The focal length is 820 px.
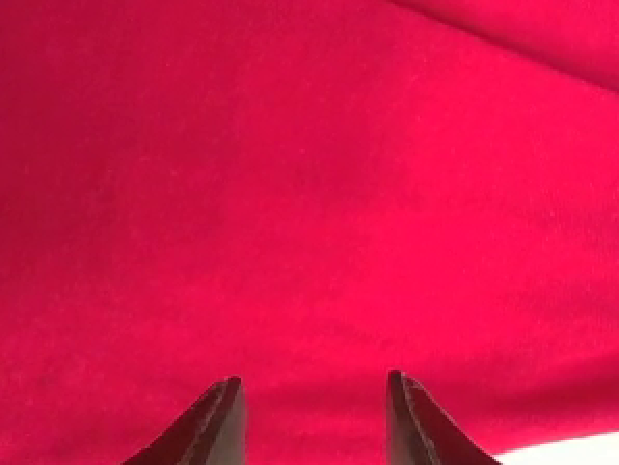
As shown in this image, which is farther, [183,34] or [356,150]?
[356,150]

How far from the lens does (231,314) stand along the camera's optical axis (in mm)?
198

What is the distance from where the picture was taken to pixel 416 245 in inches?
8.48

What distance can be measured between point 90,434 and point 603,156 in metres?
0.156

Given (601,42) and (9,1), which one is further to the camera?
(601,42)

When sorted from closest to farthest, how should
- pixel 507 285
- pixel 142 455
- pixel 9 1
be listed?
pixel 142 455 → pixel 9 1 → pixel 507 285

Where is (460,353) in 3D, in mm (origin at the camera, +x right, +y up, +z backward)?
(44, -36, -237)

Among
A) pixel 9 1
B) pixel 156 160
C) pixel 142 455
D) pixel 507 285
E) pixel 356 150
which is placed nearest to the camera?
pixel 142 455

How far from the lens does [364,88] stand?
19.1cm

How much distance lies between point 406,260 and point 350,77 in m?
0.053

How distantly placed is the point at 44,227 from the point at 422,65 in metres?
0.094

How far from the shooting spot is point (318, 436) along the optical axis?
0.224m

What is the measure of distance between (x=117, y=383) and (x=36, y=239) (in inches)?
1.62

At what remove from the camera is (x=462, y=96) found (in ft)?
0.666

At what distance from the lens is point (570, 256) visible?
0.791 ft

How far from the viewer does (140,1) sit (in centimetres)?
16.1

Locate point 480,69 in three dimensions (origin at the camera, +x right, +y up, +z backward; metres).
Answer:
(0.042, 0.040, -0.202)

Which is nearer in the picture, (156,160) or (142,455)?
(142,455)

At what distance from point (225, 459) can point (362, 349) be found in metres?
0.109

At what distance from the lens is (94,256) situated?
176mm

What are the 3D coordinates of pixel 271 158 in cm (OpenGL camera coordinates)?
(-0.9, 1.6, -18.7)

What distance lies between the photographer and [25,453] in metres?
0.183

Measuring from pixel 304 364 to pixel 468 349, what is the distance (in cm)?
5.4
